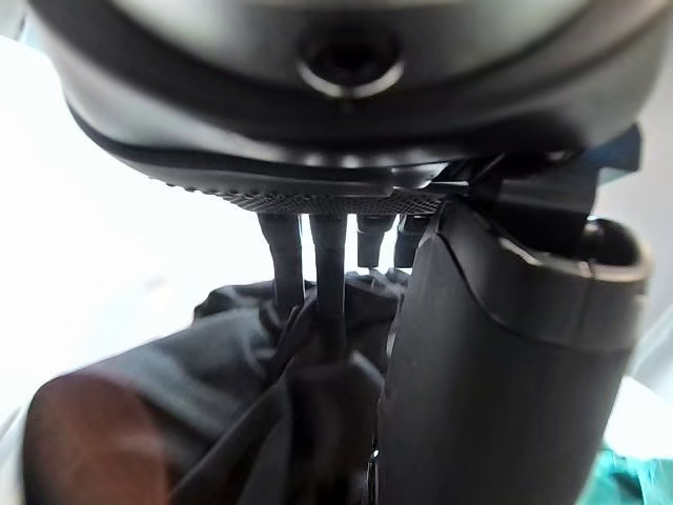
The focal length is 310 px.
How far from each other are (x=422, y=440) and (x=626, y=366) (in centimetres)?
3.9

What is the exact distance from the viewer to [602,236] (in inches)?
2.12

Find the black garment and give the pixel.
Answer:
[201, 399]

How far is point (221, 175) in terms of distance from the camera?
6.2 centimetres

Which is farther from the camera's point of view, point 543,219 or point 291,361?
point 291,361

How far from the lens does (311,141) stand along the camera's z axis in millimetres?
52

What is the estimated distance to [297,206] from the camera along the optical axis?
82mm

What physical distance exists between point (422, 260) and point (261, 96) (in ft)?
0.15

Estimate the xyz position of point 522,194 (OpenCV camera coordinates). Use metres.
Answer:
(0.029, -0.013, 0.053)

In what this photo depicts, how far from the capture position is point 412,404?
6.9 centimetres

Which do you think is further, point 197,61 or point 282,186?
point 282,186

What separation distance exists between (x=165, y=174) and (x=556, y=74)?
0.07m

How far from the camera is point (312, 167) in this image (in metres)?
0.06

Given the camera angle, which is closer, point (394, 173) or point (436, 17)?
point (436, 17)

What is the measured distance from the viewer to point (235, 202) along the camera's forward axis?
0.273ft

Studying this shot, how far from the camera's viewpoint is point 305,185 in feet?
0.21

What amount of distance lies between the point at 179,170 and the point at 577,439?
0.281 feet

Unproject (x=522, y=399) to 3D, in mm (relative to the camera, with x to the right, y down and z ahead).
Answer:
(28, 21, 52)
